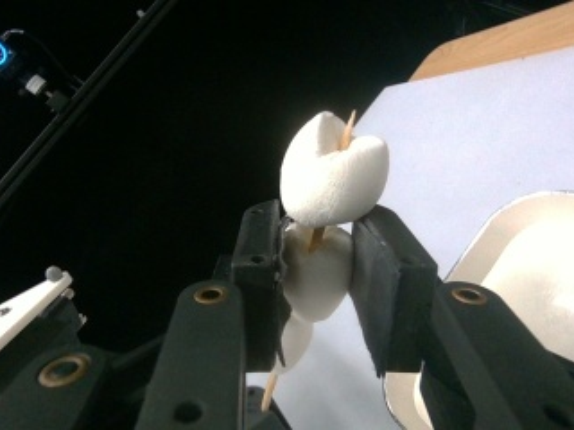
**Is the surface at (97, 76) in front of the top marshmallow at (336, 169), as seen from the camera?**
no

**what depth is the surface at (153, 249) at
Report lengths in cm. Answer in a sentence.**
The z-distance from the camera to the surface at (153, 249) is 107.1 cm.

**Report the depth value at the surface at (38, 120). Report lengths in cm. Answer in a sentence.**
The surface at (38, 120) sits 93.5 cm from the camera.

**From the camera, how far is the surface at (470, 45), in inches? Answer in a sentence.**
The camera sees the surface at (470, 45) at a depth of 18.6 in.

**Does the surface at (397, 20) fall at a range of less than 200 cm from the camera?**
yes

